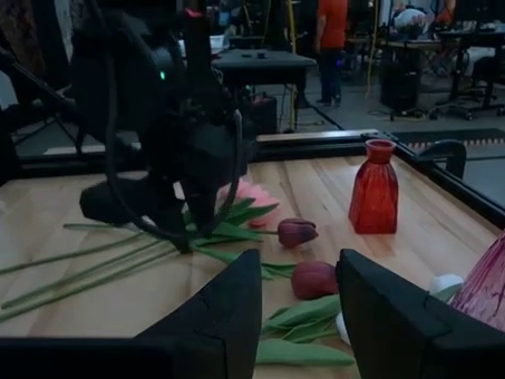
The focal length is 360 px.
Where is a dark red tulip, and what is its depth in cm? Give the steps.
Position in the image: (295, 229)
Edges: (278, 237), (314, 223)
Apparent size = sqrt((314 - 278)**2 + (237 - 223)**2) = 39 px
Real size ~ 4.5 cm
Depth = focal length * real size / apparent size = 360 * 4.5 / 39 = 41.5 cm
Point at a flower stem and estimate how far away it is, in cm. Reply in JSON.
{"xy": [127, 240], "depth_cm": 45.0}
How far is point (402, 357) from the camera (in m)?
0.067
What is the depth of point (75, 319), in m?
0.329
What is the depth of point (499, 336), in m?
0.060
